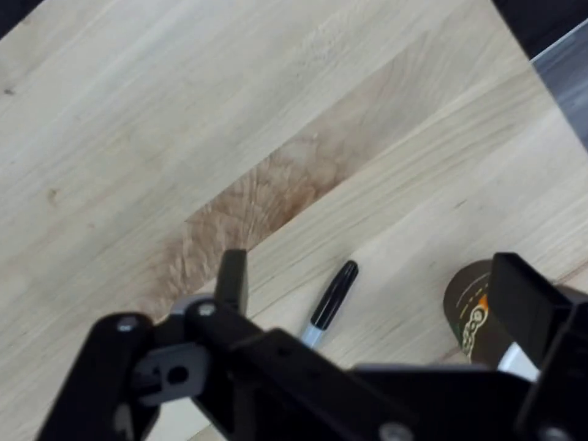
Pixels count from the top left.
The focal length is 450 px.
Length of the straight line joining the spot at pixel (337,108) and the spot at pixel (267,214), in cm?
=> Around 8.0 cm.
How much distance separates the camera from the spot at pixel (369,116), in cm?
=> Maybe 28.1 cm.
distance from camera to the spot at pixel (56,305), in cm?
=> 30.5 cm from the camera.
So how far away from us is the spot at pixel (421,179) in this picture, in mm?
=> Around 291 mm.
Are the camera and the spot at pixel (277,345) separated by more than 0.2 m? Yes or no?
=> no
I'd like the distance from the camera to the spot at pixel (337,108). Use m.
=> I'd estimate 0.280 m.
